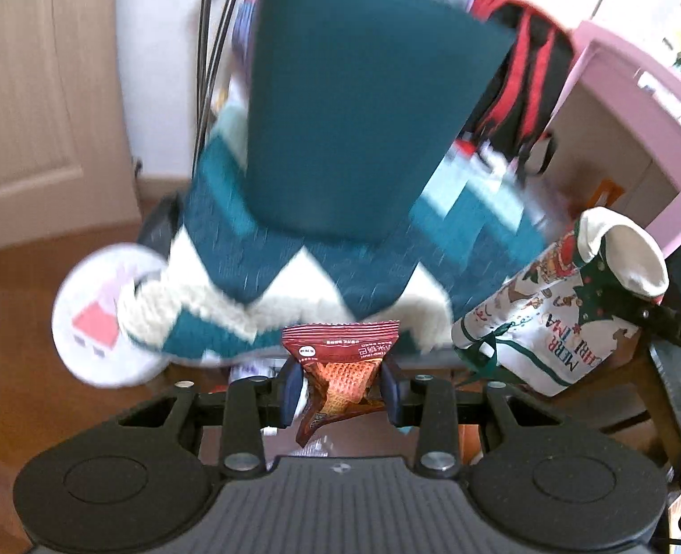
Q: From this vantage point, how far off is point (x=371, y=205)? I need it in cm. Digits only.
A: 35.5
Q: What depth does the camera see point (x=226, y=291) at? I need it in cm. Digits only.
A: 35.7
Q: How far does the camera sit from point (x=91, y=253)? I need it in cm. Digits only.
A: 71.2
